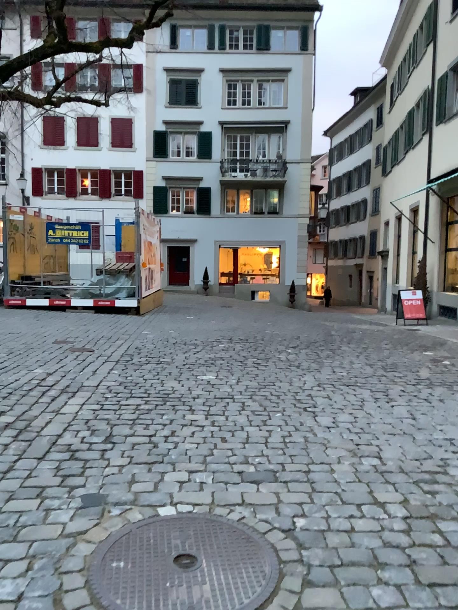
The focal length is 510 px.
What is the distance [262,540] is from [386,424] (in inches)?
80.6

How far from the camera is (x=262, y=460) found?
3.14 meters

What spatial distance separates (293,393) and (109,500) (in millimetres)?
2574

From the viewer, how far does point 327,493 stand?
106 inches

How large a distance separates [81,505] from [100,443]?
866 mm

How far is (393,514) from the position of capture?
2.49 metres

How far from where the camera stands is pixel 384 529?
235 cm

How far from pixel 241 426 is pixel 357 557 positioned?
1757 millimetres

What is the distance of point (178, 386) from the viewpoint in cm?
495

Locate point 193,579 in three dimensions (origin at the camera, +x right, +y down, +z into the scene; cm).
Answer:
(-13, 108, 194)

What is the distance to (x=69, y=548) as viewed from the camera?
213cm

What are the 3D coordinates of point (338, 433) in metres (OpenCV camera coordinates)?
(0.81, 0.99, 3.69)

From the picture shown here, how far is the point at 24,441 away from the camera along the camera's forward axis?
3.37 metres

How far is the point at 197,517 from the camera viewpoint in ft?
7.87

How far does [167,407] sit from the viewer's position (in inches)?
167

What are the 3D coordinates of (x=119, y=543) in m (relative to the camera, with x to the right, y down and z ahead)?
(-0.47, 1.05, 2.17)
